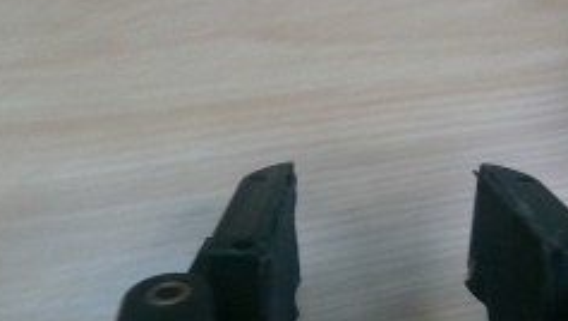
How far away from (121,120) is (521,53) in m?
0.118

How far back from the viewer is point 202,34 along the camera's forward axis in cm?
16.0

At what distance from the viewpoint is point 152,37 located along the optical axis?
0.160 m

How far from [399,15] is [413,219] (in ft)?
0.234

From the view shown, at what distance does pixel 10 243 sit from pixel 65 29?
0.068m

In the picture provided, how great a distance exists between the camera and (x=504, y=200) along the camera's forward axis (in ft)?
0.271

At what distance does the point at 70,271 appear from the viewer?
0.121 metres

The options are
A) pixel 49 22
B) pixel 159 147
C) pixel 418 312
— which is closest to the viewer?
pixel 418 312

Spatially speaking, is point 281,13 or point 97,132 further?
point 281,13

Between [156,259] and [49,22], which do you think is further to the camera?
[49,22]

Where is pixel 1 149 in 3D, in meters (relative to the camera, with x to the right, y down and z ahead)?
(-0.071, -0.002, 0.140)

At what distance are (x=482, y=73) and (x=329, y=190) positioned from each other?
61mm

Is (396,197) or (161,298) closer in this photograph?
(161,298)

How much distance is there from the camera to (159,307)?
0.069m

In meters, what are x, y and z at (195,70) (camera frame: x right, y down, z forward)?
(-0.025, -0.025, 0.152)

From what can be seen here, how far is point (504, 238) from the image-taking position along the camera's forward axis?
0.082m

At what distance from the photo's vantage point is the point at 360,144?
0.137m

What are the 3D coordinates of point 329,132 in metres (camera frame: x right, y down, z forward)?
(0.012, -0.007, 0.140)

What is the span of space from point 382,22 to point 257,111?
51 mm

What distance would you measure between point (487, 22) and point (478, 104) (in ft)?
0.112

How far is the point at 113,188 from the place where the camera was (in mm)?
132

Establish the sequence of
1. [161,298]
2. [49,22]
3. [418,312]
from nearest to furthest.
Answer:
[161,298] → [418,312] → [49,22]

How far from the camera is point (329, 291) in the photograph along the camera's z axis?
116 millimetres
